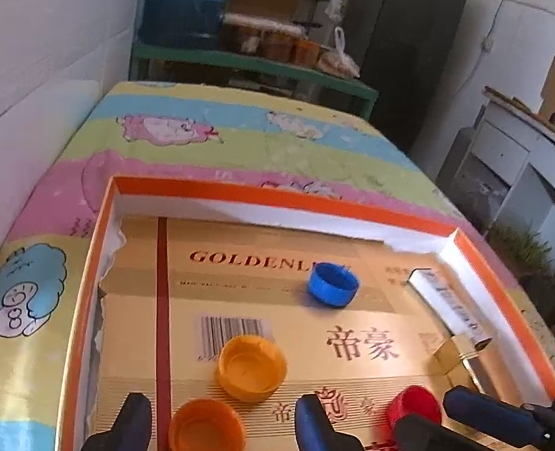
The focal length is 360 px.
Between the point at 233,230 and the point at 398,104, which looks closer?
the point at 233,230

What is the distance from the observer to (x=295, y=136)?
1.625ft

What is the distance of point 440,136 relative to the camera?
228.6 centimetres

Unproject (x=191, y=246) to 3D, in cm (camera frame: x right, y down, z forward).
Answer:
(-5.4, 1.3, 22.8)

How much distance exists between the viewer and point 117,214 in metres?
0.232

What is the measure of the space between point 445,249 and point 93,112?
43.9 cm

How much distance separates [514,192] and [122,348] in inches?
61.06

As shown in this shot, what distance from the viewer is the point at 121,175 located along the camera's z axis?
0.735 ft

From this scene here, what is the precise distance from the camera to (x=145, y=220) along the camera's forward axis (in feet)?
0.786

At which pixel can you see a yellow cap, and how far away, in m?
(252, 374), 0.152 m

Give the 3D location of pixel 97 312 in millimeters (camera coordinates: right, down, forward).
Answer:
(-87, 40, 157)

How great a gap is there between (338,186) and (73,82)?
1.054ft

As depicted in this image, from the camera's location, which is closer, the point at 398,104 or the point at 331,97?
the point at 398,104

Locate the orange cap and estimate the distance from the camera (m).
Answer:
[207,436], 0.123 m

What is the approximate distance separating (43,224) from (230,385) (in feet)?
0.578

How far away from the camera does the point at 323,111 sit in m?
0.696

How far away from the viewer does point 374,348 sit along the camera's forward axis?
7.74 inches

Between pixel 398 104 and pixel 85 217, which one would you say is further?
pixel 398 104

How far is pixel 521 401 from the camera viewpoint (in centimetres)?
20.4
